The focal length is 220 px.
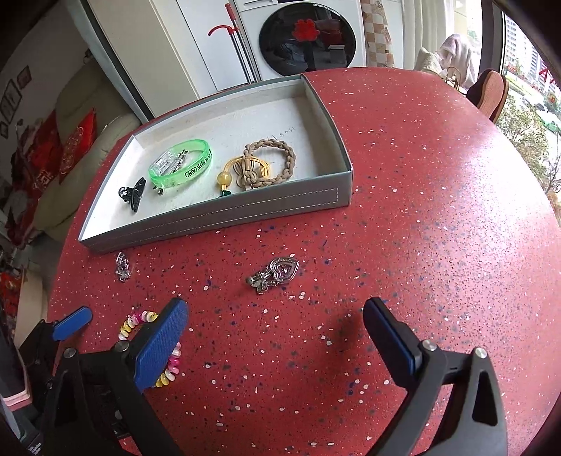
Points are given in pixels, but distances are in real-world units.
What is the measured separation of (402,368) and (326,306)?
0.068m

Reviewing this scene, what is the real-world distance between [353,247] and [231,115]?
25.1 centimetres

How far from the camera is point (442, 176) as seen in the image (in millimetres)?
149

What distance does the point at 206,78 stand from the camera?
0.873m

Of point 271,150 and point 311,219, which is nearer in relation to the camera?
point 311,219

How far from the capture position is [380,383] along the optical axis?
9.6 centimetres

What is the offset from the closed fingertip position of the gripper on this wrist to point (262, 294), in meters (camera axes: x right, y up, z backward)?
(-0.009, 0.000, -0.012)

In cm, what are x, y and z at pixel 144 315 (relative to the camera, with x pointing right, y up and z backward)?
(-10.6, -6.1, -14.5)

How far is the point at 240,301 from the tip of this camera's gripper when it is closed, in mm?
28

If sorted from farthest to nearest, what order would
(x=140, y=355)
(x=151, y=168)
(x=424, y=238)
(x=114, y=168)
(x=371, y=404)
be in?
(x=114, y=168)
(x=151, y=168)
(x=424, y=238)
(x=371, y=404)
(x=140, y=355)

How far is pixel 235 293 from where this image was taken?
14.6 centimetres

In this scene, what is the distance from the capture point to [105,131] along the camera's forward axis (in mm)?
701

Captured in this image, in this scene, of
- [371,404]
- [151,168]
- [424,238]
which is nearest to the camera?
[371,404]

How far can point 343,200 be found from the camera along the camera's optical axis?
15.0 cm

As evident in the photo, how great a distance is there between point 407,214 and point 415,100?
221 mm

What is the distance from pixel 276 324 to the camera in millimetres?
130

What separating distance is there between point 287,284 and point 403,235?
9.1 centimetres

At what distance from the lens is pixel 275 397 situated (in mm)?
107

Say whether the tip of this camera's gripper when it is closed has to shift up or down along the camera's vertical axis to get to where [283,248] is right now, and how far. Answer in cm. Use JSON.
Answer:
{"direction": "up", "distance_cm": 3.1}

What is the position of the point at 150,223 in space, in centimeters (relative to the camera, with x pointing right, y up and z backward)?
(-10.3, 1.4, -15.8)

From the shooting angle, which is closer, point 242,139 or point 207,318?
point 207,318

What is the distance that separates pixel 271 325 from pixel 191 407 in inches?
3.46

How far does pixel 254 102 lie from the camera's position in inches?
10.43

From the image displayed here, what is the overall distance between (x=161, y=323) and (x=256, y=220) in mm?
106

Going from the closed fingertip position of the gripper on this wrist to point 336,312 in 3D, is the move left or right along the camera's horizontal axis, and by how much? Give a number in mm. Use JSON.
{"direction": "right", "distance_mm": 37}

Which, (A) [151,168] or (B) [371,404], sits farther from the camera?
(A) [151,168]

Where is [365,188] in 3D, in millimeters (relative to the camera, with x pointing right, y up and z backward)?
(74, 42, -162)
